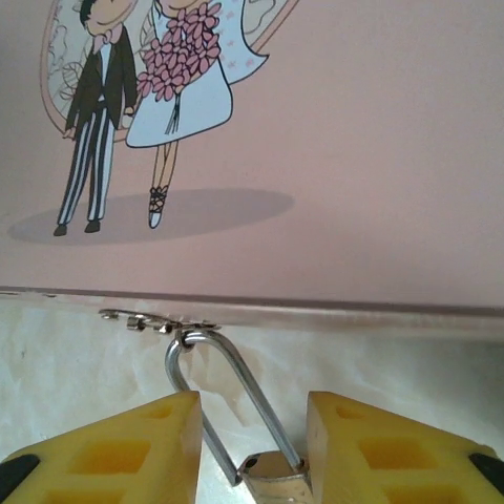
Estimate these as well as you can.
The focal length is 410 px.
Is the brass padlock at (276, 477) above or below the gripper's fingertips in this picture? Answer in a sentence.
The brass padlock at (276, 477) appears below the gripper's fingertips in the picture.
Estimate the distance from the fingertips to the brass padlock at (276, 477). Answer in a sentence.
Distance is 5.0 cm.
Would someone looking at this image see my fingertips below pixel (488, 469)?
No.
